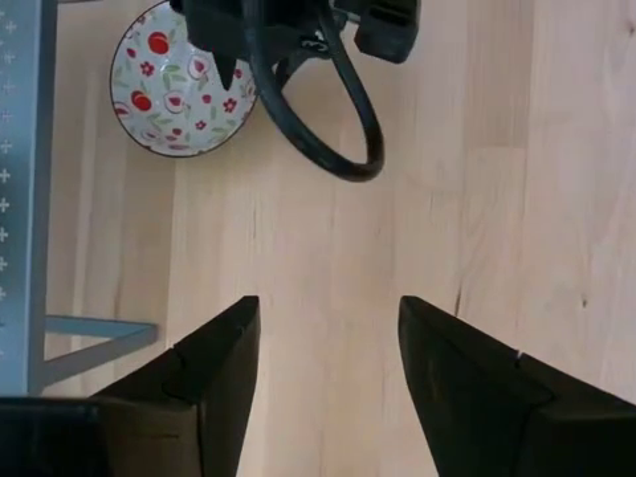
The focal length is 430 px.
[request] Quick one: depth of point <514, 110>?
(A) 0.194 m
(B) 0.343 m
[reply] (B)
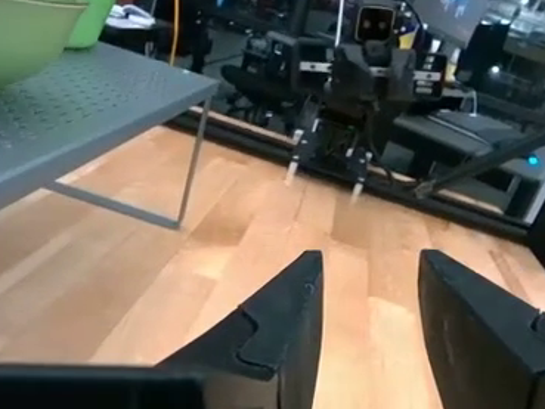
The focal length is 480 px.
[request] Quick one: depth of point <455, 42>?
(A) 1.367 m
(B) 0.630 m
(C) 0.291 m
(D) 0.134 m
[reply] (A)
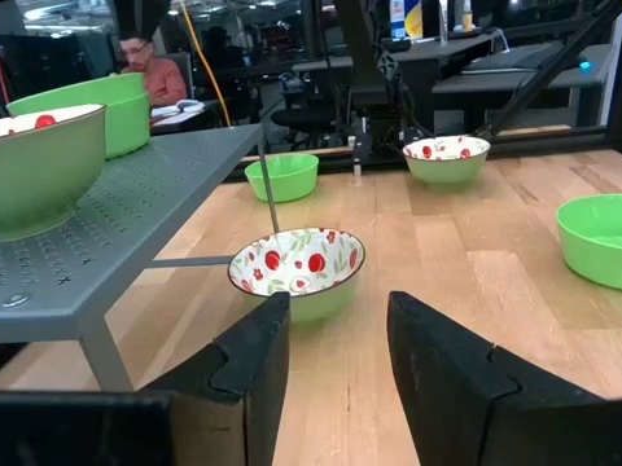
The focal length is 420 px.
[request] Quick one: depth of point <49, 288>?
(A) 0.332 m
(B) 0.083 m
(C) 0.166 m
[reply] (C)
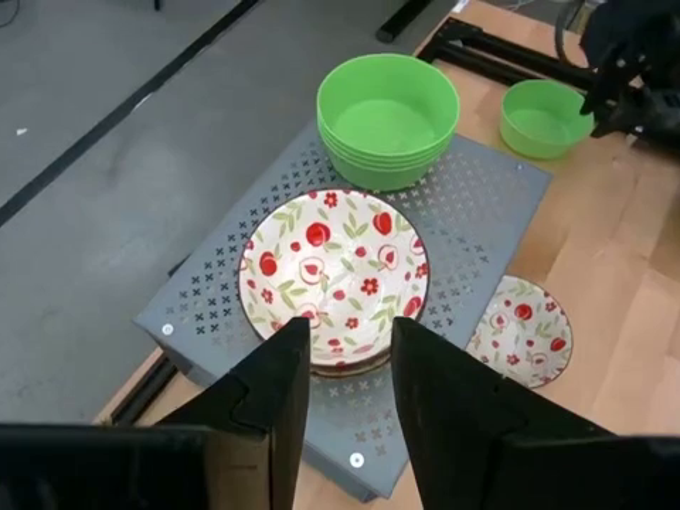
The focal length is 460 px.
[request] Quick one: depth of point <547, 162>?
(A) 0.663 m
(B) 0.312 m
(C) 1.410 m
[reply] (A)
